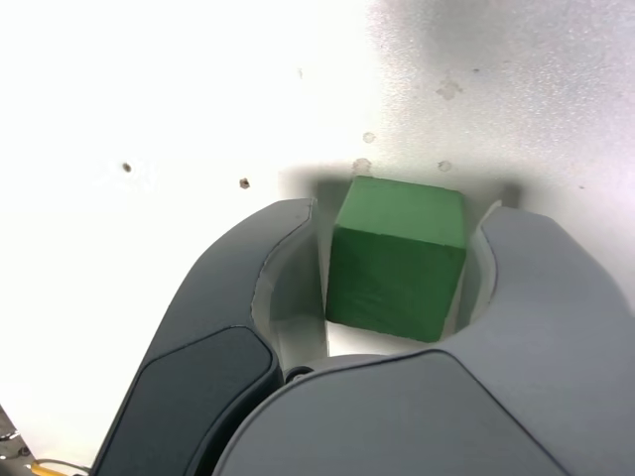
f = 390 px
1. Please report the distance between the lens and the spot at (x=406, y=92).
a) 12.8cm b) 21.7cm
a) 12.8cm
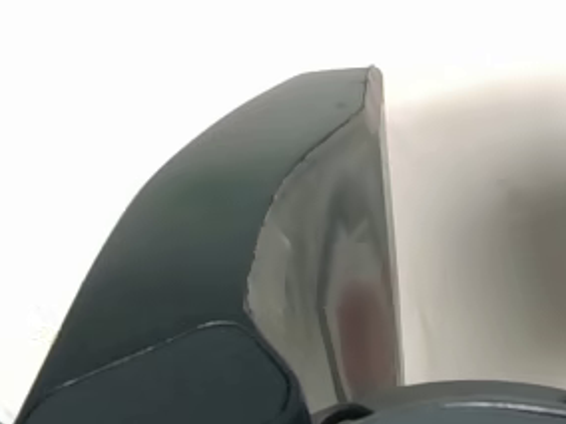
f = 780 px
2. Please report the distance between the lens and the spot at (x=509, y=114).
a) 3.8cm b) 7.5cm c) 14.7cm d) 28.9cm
d) 28.9cm
